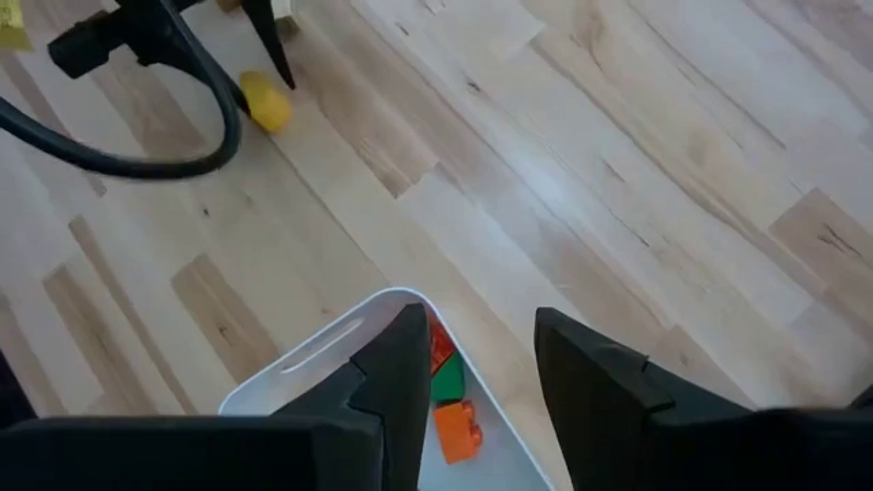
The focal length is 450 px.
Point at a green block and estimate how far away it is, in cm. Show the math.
Pixel: (446, 382)
Edge pixels: (448, 359), (448, 401)
Span in the image = 401 - 359 = 42 px
Real span ≈ 2.6 cm
Distance = focal length × real span / span in the image = 450 × 2.6 / 42 = 27.9 cm
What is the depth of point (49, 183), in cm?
37.7
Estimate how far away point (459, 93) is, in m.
0.343
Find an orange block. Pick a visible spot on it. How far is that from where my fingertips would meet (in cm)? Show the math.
Where the fingertips would meet: at (488, 324), depth ≈ 10.9 cm
Orange block: at (459, 430), depth ≈ 26.8 cm
Ahead = object depth - fingertip depth = 26.8 - 10.9 = 15.9 cm
Right of the fingertips ≈ -0.2 cm
Down from the fingertips ≈ 9.1 cm
Distance = √(ahead² + right² + down²) = √(15.9² + (-0.2)² + 9.1²) = 18.3 cm
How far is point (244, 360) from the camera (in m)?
0.328
